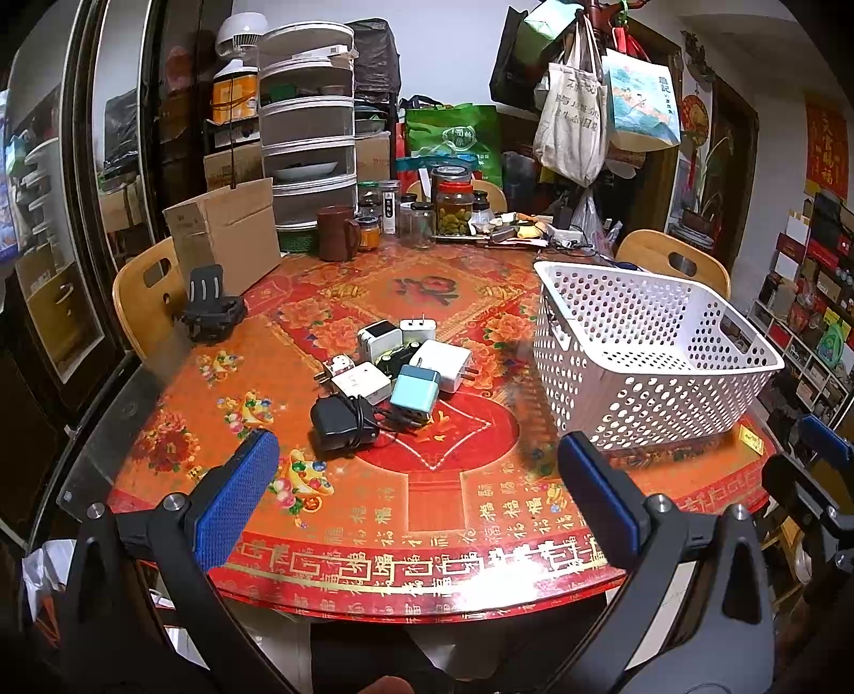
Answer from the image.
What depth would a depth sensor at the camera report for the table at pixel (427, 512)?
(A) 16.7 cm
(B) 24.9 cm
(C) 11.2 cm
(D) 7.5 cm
(B) 24.9 cm
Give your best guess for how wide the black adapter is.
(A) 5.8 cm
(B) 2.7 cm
(A) 5.8 cm
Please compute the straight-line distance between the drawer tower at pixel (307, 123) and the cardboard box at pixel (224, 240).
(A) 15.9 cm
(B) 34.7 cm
(B) 34.7 cm
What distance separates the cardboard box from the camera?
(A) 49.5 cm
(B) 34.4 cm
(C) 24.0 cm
(A) 49.5 cm
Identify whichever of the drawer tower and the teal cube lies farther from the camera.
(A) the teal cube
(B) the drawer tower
(B) the drawer tower
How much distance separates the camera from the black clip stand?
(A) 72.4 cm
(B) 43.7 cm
(B) 43.7 cm
